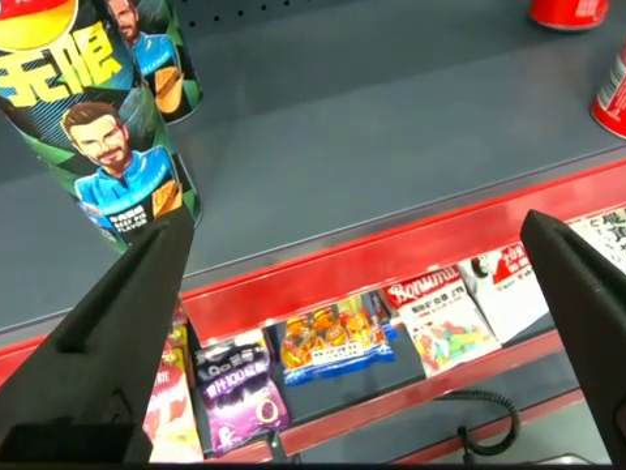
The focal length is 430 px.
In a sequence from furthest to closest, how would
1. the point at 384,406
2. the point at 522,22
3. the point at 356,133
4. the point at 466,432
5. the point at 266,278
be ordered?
the point at 466,432
the point at 384,406
the point at 522,22
the point at 356,133
the point at 266,278

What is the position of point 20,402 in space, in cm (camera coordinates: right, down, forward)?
(-4.7, 2.7, 7.0)

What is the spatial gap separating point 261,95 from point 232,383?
1.378 ft

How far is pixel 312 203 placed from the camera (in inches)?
11.67

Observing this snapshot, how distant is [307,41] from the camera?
0.426m

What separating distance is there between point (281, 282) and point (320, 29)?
0.291 meters

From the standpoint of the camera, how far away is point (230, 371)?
63.3 centimetres

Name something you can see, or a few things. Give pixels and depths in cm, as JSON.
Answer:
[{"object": "green-and-black canister", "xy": [94, 118], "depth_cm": 20.5}]

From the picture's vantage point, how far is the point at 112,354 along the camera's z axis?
0.081 m

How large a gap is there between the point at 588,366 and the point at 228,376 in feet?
1.935

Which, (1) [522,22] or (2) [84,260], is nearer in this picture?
(2) [84,260]

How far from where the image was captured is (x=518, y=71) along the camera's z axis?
1.210ft

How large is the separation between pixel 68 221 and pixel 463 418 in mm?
923

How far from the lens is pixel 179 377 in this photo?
24.28 inches

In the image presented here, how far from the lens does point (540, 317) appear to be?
0.656 metres

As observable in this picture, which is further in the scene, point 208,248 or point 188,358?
point 188,358

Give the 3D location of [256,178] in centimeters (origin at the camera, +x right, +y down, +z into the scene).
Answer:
(-4.1, -4.1, 31.6)

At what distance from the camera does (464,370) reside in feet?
2.084
